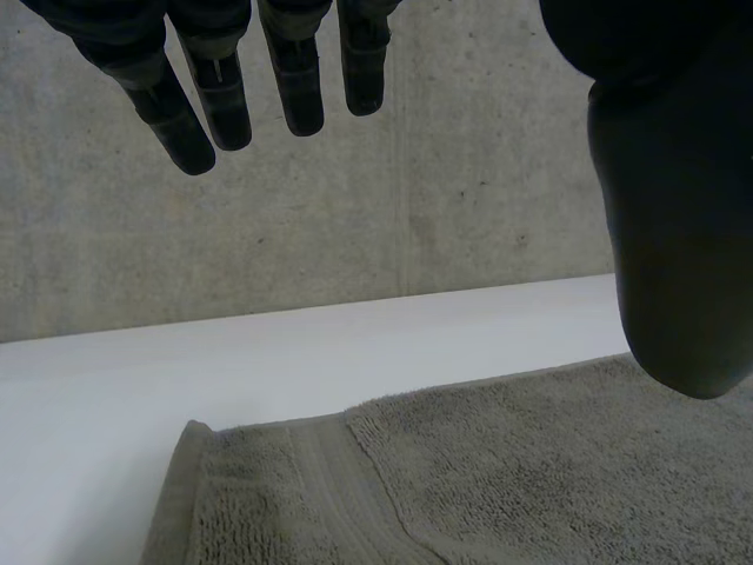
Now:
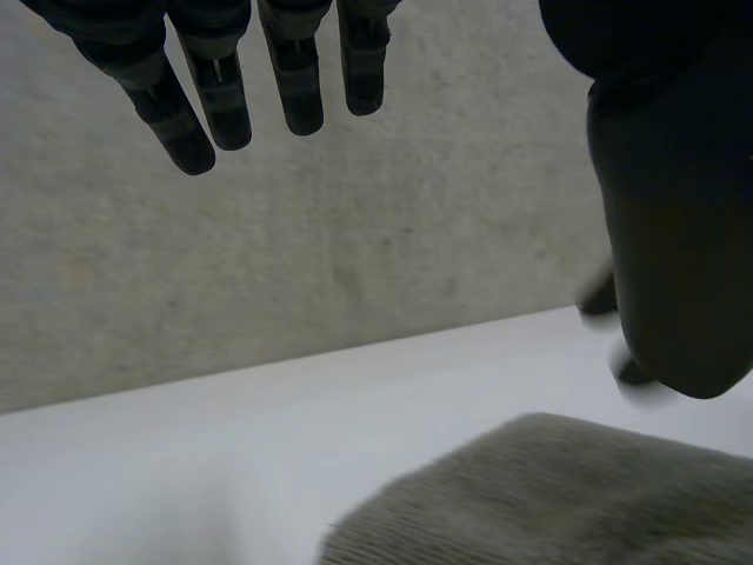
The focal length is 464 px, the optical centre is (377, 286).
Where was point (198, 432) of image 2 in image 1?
[290, 352]
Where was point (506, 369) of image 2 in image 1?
[578, 319]
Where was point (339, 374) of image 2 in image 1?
[413, 315]
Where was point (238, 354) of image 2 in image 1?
[317, 292]
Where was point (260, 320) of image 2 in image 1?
[339, 262]
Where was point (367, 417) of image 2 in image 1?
[445, 350]
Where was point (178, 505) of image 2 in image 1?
[284, 404]
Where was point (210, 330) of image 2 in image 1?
[293, 267]
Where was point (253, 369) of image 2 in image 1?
[330, 306]
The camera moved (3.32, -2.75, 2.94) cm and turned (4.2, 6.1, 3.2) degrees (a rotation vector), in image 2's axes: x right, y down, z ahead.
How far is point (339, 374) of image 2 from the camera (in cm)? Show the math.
In image 1: (413, 315)
Lens distortion: small
Without the rotation = (413, 315) rotated by (-4.2, -6.1, -3.2) degrees = (366, 349)
Parallax in x = 366 − 339 = 27 px
Pixels from centre = 366 − 377 = -11 px
Depth = (focal length × move right − pixels from centre × move ahead) ÷ parallax = (464 × 3.32 − (-11) × 2.94) ÷ 27 = (1540.48 − (-32.34)) ÷ 27 = 1572.82 ÷ 27 = 58.3 cm
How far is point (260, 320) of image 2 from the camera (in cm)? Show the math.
In image 1: (339, 262)
Lens distortion: small
Without the rotation = (339, 262) rotated by (-4.2, -6.1, -3.2) degrees = (288, 300)
Parallax in x = 288 − 260 = 28 px
Pixels from centre = 288 − 377 = -89 px
Depth = (focal length × move right − pixels from centre × move ahead) ÷ parallax = (464 × 3.32 − (-89) × 2.94) ÷ 28 = (1540.48 − (-261.66)) ÷ 28 = 1802.14 ÷ 28 = 64.4 cm
